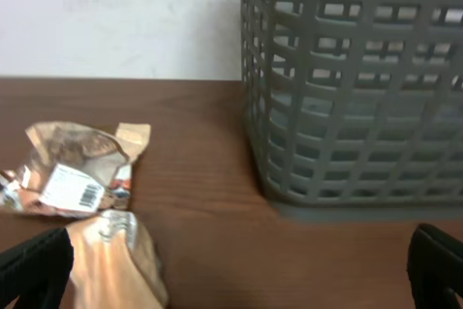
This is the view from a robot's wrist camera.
**Question:** I'm wondering whether the barcode label at (73,193) is less wide than 7 centimeters. (Y/N)
**Answer:** Y

